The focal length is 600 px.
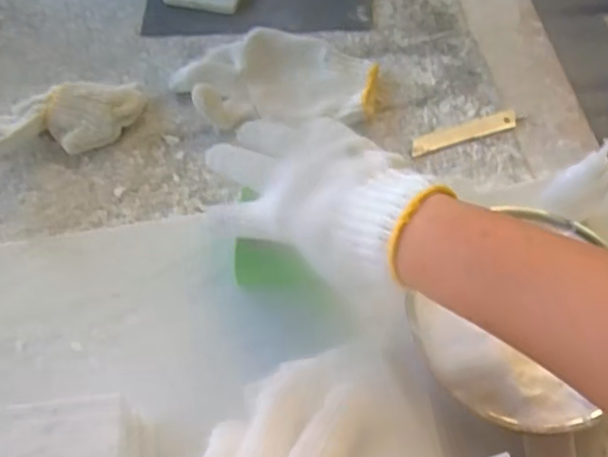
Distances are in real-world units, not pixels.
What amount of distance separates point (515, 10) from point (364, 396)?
0.447 meters

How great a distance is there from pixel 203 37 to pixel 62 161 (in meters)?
0.180

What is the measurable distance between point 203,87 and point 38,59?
0.202m

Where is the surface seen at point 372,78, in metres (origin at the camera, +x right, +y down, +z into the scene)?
(0.061, -0.133, 0.537)

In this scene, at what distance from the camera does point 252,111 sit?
53.4 cm

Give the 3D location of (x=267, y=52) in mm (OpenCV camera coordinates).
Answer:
(-33, -160, 548)

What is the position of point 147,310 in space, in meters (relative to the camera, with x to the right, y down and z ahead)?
(-0.118, 0.062, 0.456)

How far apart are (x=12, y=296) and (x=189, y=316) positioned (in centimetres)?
13.5

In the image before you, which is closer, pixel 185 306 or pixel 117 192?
pixel 185 306

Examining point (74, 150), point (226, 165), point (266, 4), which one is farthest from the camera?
point (266, 4)

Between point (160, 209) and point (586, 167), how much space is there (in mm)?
322

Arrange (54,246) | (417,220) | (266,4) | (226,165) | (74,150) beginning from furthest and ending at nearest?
(266,4) > (74,150) > (54,246) > (226,165) > (417,220)

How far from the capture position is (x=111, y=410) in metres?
0.354

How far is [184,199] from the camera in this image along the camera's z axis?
50.3 centimetres

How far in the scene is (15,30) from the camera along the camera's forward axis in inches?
24.15

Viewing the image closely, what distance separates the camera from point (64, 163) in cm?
53.0

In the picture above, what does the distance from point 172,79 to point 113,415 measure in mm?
320

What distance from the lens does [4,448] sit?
35.0 centimetres

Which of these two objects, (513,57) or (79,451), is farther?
(513,57)

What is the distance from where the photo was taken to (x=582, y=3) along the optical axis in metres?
1.772

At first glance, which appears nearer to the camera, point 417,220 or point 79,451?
point 417,220

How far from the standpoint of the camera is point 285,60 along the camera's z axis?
54.6 centimetres

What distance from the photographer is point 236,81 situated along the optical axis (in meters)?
0.544
